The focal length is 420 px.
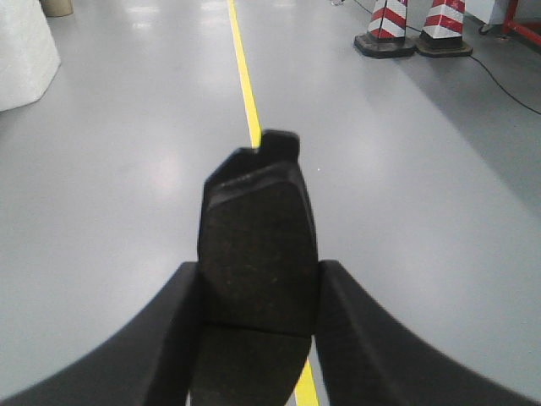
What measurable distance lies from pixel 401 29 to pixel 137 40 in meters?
1.889

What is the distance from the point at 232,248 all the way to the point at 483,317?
135.6cm

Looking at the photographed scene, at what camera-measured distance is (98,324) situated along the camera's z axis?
1.249 meters

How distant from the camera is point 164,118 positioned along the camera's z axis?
219.8cm

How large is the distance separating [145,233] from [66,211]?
362mm

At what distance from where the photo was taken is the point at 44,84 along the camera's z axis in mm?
2476

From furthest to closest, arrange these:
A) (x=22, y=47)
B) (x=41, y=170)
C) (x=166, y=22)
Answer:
(x=166, y=22)
(x=22, y=47)
(x=41, y=170)

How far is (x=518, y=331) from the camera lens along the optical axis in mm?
1206

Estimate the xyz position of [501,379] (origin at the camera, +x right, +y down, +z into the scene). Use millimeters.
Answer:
(633, 511, 1097)

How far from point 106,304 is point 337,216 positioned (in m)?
0.862

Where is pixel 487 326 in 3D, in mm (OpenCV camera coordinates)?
(662, 412, 1223)

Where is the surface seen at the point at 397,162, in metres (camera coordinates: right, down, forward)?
(0.613, -0.099, 1.865)

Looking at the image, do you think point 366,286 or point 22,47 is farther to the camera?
point 22,47

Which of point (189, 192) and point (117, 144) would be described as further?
point (117, 144)

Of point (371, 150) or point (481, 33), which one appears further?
point (481, 33)

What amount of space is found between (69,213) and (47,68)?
134.8cm

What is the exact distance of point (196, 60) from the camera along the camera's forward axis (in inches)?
110.62

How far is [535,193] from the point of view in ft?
5.528

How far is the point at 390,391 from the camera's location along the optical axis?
0.073m

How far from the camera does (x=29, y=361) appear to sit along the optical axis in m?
1.161

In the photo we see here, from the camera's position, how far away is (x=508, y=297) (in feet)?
4.265

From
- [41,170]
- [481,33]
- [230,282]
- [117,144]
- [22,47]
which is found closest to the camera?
[230,282]

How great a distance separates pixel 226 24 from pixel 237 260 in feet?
11.556
